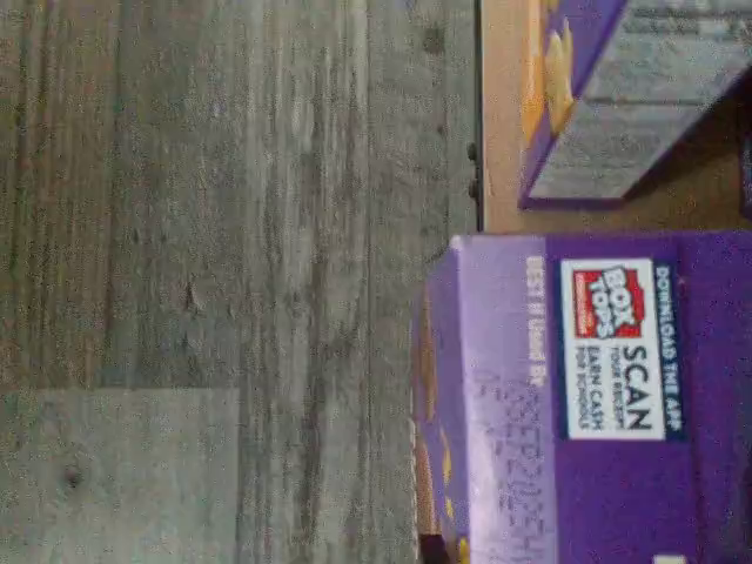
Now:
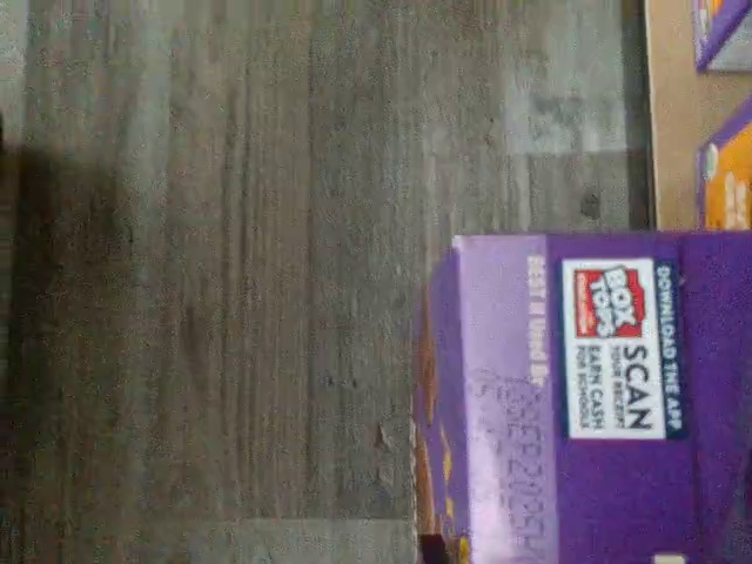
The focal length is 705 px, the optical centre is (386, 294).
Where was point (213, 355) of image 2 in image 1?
[4, 208]
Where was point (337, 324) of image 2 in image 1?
[146, 174]
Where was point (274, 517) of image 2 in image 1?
[67, 387]
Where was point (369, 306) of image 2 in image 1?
[183, 153]
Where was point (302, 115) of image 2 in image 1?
out of view
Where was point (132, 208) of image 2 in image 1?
out of view
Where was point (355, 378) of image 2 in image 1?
[164, 233]
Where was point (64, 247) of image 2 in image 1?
out of view
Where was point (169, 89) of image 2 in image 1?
out of view
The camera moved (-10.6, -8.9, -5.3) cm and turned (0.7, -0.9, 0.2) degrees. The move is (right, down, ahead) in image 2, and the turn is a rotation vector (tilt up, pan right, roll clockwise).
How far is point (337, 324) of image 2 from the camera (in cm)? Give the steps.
In image 1: (146, 174)
Lens distortion: small
Without the rotation = (146, 174) rotated by (-0.7, 0.9, -0.2) degrees = (158, 184)
Disparity in x = 158 - 337 = -179 px
Pixels from centre = 158 - 386 = -228 px
Depth = (focal length * move right - pixels from centre * move ahead) / disparity = (705 * (-10.6) - (-228) * (-5.3)) / (-179) = (-7473 - 1208.4) / (-179) = -8681.4 / (-179) = 48.5 cm
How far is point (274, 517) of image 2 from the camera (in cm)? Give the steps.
In image 1: (67, 387)
Lens distortion: small
Without the rotation = (67, 387) rotated by (-0.7, 0.9, -0.2) degrees = (80, 396)
Disparity in x = 80 - 274 = -194 px
Pixels from centre = 80 - 386 = -306 px
Depth = (focal length * move right - pixels from centre * move ahead) / disparity = (705 * (-10.6) - (-306) * (-5.3)) / (-194) = (-7473 - 1621.8) / (-194) = -9094.8 / (-194) = 46.9 cm
